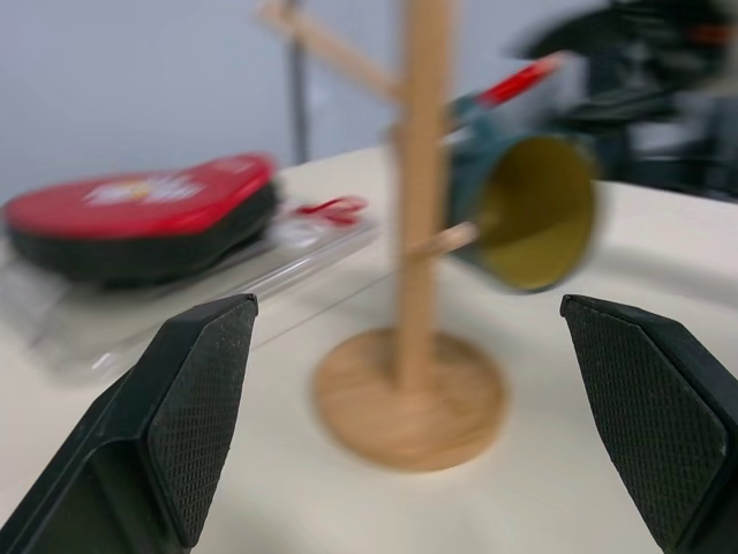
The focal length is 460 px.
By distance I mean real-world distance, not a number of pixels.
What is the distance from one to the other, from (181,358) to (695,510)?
0.075 metres

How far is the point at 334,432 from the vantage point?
0.905ft

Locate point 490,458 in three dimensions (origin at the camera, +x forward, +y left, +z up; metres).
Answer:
(0.260, -0.070, -0.104)

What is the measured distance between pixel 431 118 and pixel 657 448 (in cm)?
17.8

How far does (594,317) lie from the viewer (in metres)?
0.089

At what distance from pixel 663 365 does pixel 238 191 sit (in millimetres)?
392

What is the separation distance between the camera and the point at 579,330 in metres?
0.095

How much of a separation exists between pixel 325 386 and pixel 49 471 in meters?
0.253

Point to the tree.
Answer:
(420, 232)

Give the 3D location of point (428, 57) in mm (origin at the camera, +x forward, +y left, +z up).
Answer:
(201, -26, 99)

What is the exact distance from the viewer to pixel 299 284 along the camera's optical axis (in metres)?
0.449

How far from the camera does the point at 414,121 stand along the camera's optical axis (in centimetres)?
21.5

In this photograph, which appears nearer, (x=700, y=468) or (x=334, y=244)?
(x=700, y=468)

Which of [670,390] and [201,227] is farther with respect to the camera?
[201,227]

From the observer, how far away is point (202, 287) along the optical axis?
1.448 feet

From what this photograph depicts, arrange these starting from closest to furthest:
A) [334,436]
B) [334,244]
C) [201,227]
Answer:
[334,436], [201,227], [334,244]

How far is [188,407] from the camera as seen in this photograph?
0.067m

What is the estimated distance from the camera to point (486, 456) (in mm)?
262
